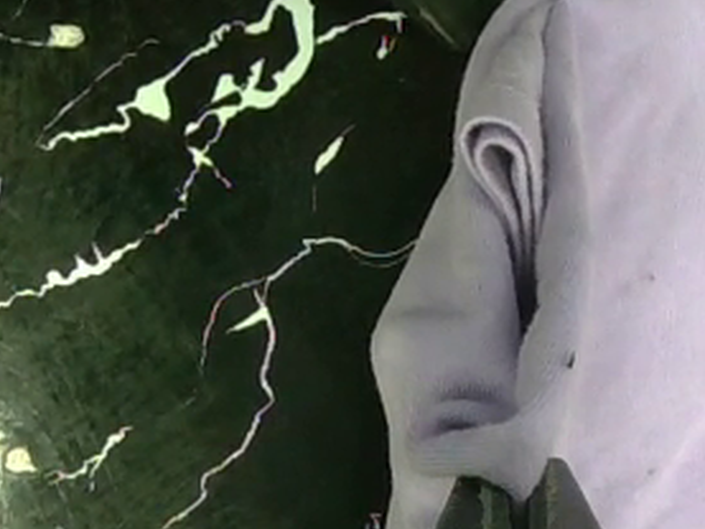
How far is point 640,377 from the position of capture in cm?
23.3

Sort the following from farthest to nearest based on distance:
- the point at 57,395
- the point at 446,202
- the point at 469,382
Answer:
the point at 57,395 → the point at 446,202 → the point at 469,382

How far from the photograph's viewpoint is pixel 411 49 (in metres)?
0.243

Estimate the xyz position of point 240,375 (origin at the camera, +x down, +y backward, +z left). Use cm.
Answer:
(2.6, -23.7, 2.5)

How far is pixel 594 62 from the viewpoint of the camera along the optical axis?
0.741 feet

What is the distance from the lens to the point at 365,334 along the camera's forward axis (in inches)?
9.60

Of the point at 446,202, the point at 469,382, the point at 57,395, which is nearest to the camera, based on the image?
the point at 469,382

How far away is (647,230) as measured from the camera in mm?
232

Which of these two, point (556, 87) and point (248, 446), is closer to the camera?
point (556, 87)

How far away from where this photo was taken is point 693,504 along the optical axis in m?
0.240

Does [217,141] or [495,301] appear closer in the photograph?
[495,301]

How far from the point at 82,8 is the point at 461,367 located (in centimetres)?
11.4

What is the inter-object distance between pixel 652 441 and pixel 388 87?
0.107 meters

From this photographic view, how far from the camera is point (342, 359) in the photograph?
24.3cm

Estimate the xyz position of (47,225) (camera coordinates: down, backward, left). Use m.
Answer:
(-0.008, -0.226, 0.063)

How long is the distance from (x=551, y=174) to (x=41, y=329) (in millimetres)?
113

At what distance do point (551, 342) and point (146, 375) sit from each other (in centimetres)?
9.9

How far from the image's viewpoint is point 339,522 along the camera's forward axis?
24.4 cm

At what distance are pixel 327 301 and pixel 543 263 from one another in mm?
67

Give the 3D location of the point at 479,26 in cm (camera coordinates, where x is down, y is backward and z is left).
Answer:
(-5.7, -24.4, -3.1)

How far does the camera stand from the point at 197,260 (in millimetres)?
233

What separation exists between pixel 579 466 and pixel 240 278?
9.0 cm
